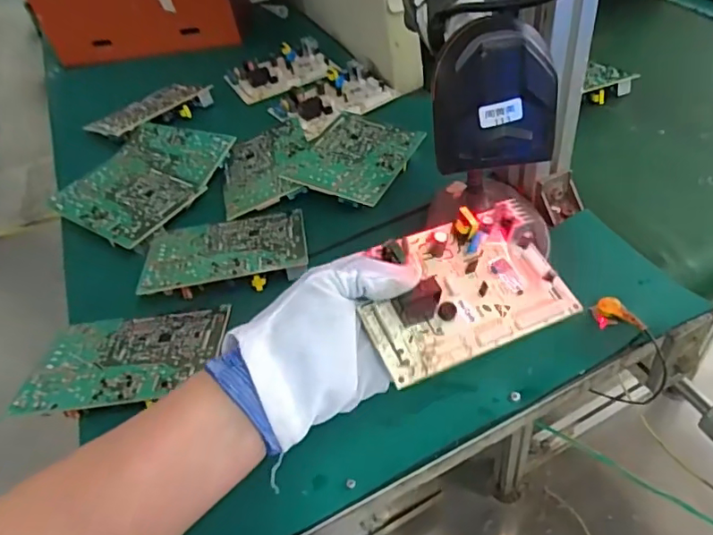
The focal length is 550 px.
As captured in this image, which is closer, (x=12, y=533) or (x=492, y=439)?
(x=12, y=533)

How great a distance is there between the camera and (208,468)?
0.949 ft

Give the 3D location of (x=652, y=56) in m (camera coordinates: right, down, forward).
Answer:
(0.361, -0.257, 0.645)

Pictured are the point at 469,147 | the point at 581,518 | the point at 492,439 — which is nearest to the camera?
the point at 469,147

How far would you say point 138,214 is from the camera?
551 mm

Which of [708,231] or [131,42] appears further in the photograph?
[131,42]

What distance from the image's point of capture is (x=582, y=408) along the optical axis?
989 millimetres

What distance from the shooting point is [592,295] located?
0.426 m

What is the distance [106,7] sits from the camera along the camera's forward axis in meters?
0.836

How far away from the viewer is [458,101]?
31.4 cm

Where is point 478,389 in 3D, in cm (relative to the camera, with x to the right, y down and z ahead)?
(8.6, 8.6, 38.3)

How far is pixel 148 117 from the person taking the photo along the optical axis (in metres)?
0.687

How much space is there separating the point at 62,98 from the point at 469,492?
0.945 meters

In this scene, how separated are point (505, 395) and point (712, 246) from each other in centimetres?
23.7

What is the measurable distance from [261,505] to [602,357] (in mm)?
253

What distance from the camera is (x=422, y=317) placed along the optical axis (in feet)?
1.136

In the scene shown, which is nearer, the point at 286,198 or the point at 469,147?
the point at 469,147

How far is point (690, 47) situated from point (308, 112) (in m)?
0.474

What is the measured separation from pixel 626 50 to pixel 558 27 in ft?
1.119

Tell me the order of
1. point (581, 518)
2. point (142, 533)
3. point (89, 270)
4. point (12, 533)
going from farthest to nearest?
point (581, 518), point (89, 270), point (142, 533), point (12, 533)

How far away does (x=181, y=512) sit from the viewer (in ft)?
0.947

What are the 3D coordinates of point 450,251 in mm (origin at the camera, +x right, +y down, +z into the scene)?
(66, -11, 382)

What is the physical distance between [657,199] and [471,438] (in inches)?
11.75
